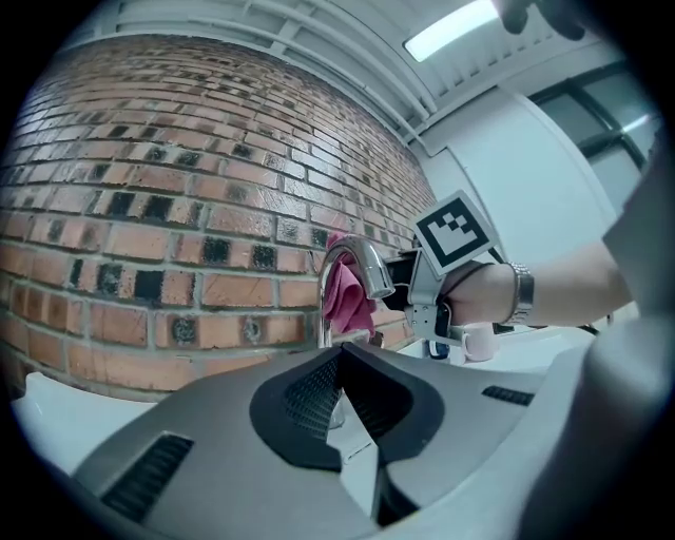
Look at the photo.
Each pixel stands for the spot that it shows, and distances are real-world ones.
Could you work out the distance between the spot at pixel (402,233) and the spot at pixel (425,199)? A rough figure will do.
Straight line: 696 millimetres.
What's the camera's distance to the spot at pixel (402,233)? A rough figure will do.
Around 612 millimetres.
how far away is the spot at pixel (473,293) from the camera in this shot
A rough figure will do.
Somewhere near 135 millimetres.
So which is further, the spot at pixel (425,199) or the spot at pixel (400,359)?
The spot at pixel (425,199) is the farther one.
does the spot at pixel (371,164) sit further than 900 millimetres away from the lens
nope
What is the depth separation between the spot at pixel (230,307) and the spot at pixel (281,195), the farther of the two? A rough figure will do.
Roughly 104 millimetres.
